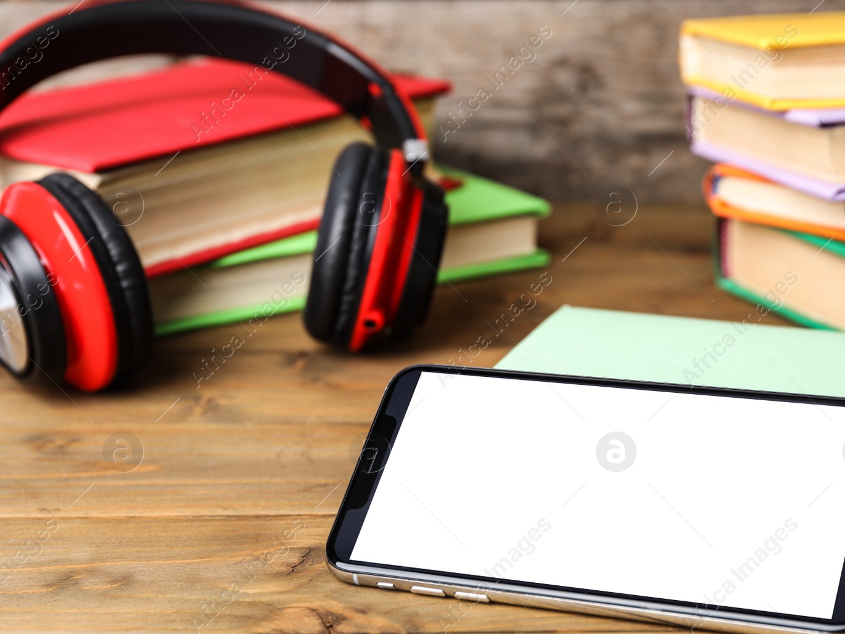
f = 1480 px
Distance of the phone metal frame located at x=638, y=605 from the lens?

Around 0.370m.

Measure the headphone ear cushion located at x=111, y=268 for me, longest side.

Around 0.067m.

